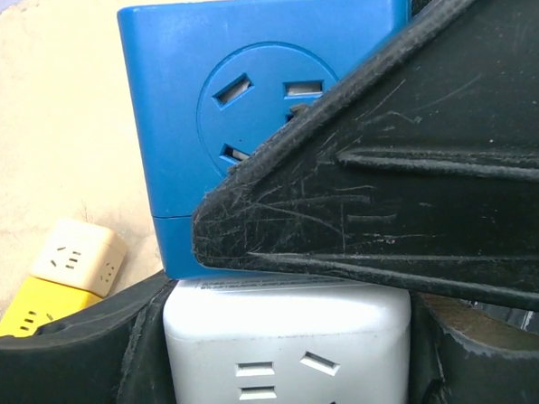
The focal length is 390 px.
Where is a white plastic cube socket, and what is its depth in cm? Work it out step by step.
Pixel: (286, 332)
Opposite edges: (166, 339), (409, 339)
Size in pixels = 409 - 166 = 243 px
Physical size: about 5.4 cm
Distance = focal length * physical size / size in pixels = 390 * 5.4 / 243 = 8.7 cm
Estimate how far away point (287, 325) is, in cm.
8.4
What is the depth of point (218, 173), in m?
0.081
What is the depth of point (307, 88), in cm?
7.8
